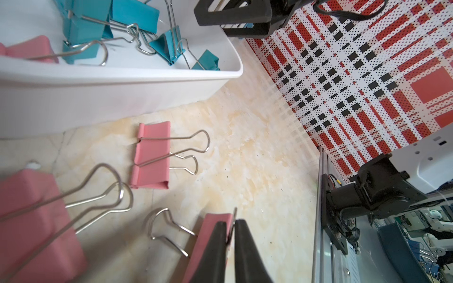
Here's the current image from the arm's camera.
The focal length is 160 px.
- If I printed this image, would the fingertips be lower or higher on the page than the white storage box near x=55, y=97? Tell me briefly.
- In the image, the fingertips appear lower than the white storage box near x=55, y=97.
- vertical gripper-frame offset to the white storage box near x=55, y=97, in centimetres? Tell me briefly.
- Approximately 7.2cm up.
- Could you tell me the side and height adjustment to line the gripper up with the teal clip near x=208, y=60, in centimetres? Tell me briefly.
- Translate 2.4cm left and 8.2cm up.
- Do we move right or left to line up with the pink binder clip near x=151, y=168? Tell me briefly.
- Going by the photo, left.
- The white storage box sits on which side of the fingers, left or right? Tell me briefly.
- My answer: left.
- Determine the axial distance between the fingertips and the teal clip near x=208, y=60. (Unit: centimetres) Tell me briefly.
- 14.3cm or so.
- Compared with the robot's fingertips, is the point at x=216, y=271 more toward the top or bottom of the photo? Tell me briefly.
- The point at x=216, y=271 is nearer the bottom of the photo than the robot's fingertips.
